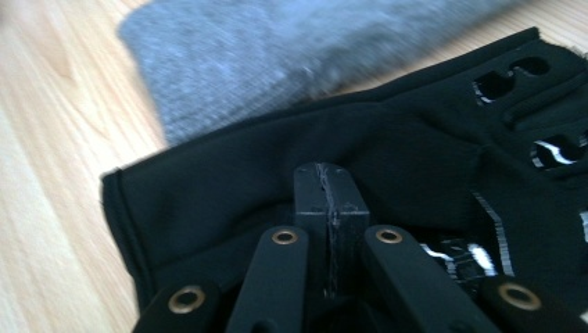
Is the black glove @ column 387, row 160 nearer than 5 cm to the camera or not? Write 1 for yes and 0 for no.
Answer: 0
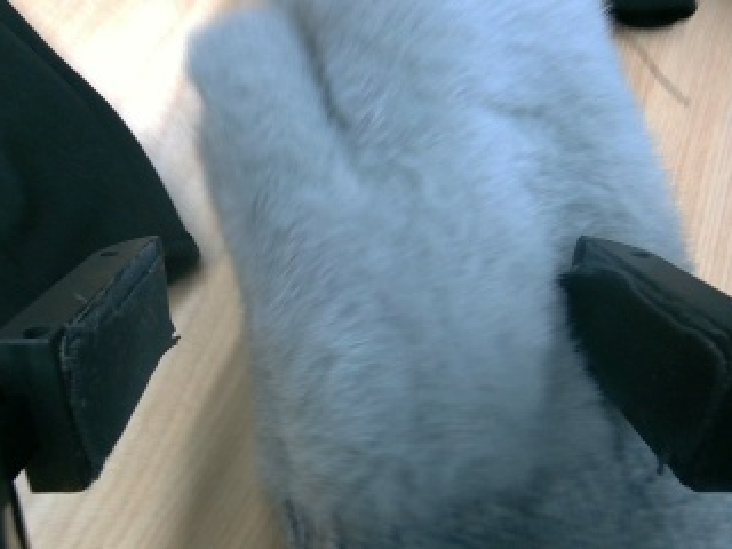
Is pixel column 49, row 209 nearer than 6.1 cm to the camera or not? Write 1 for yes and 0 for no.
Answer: 0
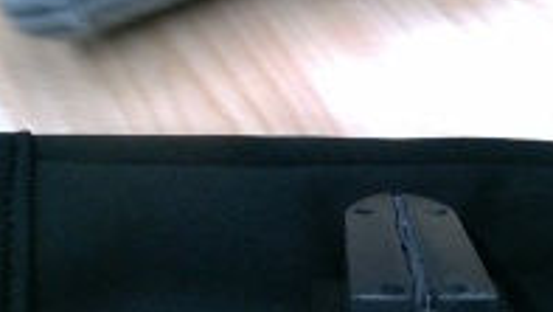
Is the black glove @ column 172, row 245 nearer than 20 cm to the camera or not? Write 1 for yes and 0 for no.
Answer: 1
